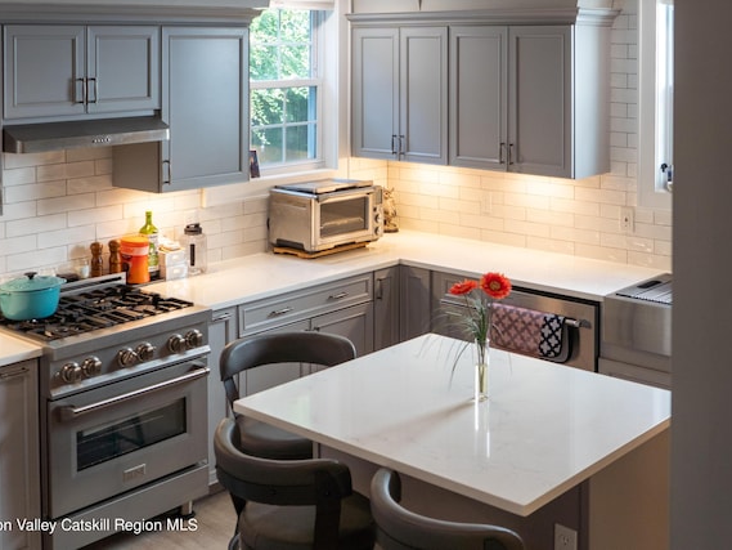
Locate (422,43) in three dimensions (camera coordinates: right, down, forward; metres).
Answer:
(0.31, -1.28, 5.66)

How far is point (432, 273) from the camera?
5.45m

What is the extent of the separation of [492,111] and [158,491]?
2569 mm

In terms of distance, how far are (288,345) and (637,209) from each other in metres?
2.21

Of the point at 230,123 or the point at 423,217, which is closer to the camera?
the point at 230,123

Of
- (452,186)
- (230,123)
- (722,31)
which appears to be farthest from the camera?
(452,186)

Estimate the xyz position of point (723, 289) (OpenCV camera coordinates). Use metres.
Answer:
(0.37, 0.01, 1.07)

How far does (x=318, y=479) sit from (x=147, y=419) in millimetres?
1773

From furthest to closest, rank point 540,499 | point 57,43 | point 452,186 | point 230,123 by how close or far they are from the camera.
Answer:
point 452,186 → point 230,123 → point 57,43 → point 540,499

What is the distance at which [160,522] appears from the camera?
4694 mm

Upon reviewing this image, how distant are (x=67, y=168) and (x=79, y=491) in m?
1.49

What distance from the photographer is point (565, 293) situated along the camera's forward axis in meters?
4.91

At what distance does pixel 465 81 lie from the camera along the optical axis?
5.50 m

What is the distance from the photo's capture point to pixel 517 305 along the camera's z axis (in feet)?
16.8

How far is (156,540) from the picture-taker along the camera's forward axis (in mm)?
4558

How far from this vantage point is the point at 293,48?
5.84 meters

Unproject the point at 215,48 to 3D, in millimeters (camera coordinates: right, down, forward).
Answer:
(-716, -1077, 4866)

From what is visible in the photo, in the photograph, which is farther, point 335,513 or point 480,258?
point 480,258

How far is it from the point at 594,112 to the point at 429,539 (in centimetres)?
327

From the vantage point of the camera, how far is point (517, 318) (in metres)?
5.06

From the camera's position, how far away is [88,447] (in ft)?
13.9

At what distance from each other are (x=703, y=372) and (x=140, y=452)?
12.0 ft

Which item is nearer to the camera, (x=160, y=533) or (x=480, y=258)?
(x=160, y=533)
